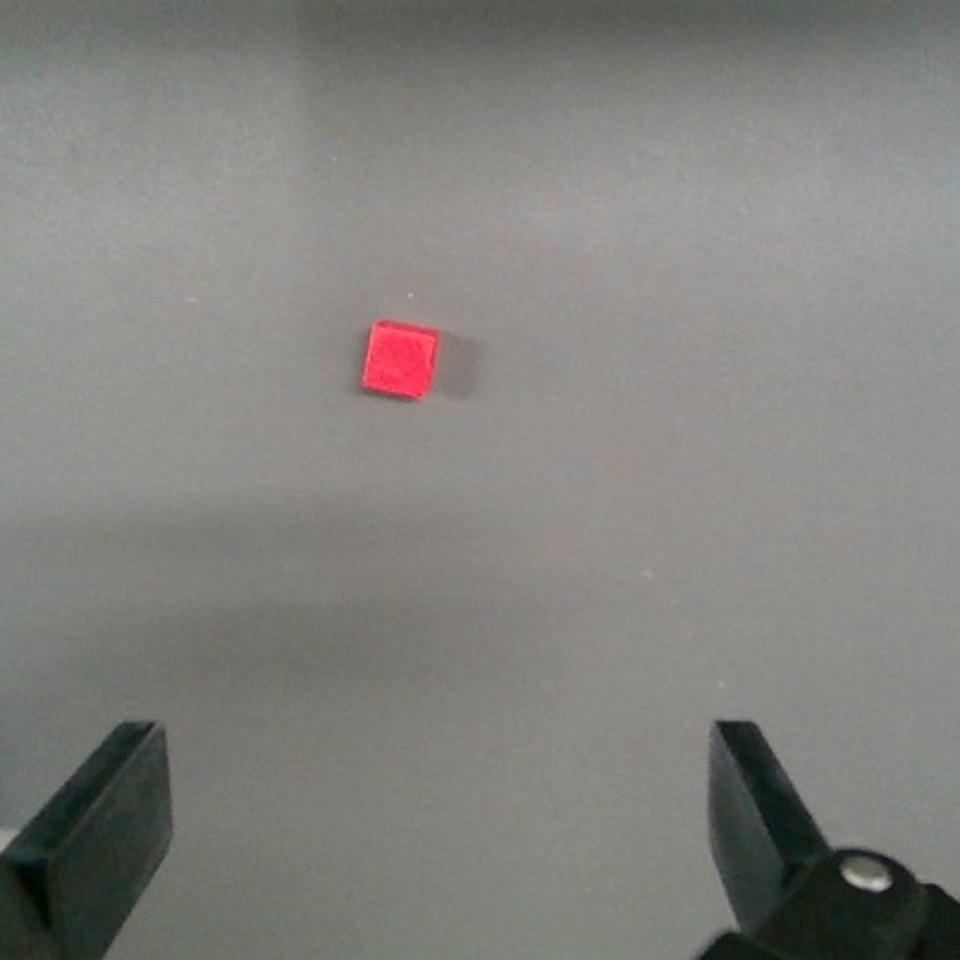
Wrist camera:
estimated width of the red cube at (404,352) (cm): 3.8
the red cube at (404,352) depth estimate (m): 0.526
